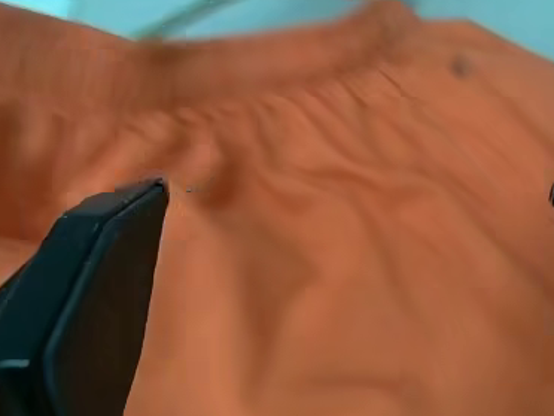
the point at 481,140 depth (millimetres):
236
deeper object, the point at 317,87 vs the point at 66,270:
point at 317,87
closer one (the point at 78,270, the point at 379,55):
point at 78,270
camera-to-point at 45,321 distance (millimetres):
64
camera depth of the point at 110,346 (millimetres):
76
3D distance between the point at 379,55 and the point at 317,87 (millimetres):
35
